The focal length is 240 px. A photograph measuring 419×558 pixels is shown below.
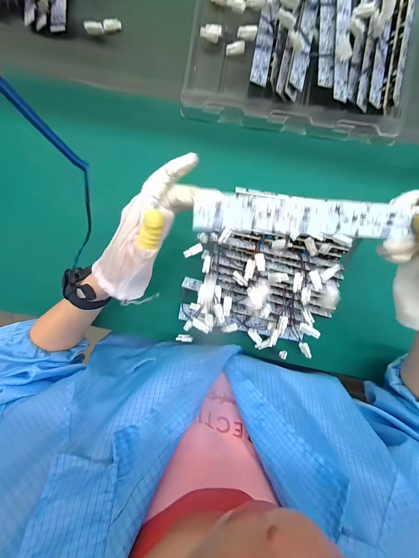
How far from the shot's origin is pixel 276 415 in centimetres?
23.9

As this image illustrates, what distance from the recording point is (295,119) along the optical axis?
348mm

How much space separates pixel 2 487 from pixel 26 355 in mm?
160

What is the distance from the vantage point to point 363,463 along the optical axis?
241 mm

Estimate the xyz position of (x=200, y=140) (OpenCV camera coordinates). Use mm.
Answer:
(-18, -274, 481)

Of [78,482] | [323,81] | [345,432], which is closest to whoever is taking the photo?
[78,482]

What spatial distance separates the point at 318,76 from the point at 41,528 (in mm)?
547

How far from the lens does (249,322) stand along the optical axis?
0.38m

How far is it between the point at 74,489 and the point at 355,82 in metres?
0.55

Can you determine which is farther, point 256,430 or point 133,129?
point 133,129

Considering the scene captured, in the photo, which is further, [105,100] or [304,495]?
[105,100]

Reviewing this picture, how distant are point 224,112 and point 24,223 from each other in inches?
20.53

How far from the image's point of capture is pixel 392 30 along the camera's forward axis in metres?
0.34

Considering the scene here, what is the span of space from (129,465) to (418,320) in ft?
0.91

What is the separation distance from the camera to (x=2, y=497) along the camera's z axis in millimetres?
183

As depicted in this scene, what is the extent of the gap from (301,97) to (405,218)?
0.946ft

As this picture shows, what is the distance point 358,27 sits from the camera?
0.31m

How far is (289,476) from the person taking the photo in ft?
0.65

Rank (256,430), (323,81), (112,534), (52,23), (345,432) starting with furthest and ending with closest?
(52,23) > (323,81) > (345,432) > (256,430) > (112,534)

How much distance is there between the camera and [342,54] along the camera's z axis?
0.32 metres

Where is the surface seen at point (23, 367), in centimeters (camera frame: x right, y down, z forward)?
(-23.1, 11.0, 30.2)

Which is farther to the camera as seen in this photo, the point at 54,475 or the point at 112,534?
the point at 54,475

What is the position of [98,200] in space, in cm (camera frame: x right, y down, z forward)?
(-18.4, -13.2, 40.5)
